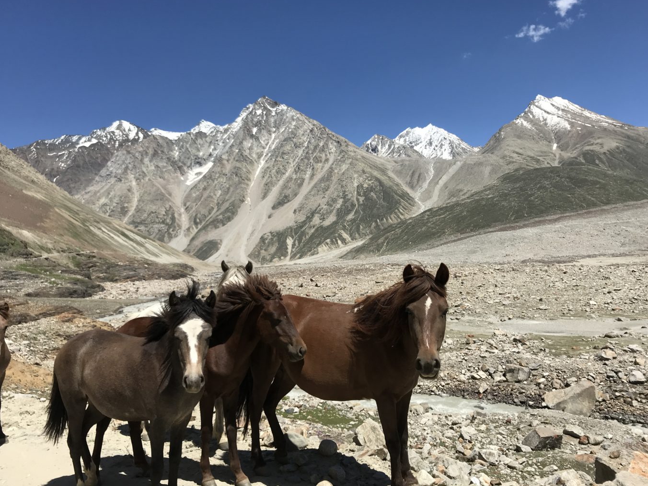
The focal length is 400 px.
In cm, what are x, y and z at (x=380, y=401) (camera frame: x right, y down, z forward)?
(76, 215, 543)

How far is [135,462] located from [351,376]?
347cm

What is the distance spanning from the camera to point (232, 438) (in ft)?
19.2

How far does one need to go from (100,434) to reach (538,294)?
23.4 meters

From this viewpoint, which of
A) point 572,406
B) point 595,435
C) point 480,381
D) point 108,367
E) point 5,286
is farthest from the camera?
point 5,286

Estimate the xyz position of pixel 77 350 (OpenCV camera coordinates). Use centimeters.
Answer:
(-328, 143, 533)

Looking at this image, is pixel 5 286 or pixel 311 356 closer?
pixel 311 356

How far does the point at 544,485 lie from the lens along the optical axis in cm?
589

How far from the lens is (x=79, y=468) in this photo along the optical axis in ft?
17.2

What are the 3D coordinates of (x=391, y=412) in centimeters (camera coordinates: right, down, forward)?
(89, 225, 532)

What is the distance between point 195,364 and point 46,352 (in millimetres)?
12456

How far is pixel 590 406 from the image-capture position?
921 centimetres

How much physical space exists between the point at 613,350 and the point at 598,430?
17.6 ft

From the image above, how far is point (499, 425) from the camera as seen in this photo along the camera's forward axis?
857 cm

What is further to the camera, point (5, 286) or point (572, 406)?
point (5, 286)

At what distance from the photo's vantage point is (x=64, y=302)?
27876 mm

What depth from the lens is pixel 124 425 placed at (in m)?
8.13

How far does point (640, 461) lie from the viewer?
5.08 metres

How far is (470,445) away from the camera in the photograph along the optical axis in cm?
747

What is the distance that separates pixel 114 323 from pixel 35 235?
61.6 metres

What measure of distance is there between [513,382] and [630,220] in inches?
2183

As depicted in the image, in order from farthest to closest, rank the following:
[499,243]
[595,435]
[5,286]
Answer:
[499,243]
[5,286]
[595,435]

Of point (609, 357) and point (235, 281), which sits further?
point (609, 357)
